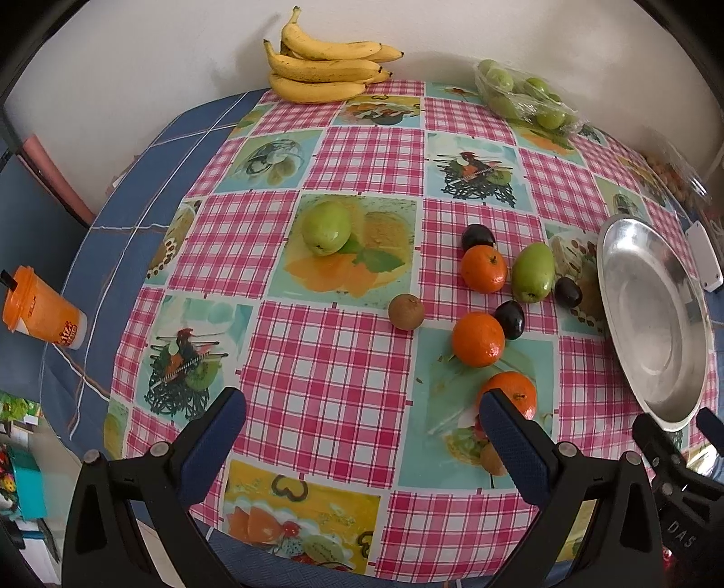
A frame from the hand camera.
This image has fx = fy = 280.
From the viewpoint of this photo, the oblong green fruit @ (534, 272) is 17 centimeters away.
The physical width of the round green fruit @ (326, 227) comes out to 4 centimeters.
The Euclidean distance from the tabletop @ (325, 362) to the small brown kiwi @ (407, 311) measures 7 centimeters.
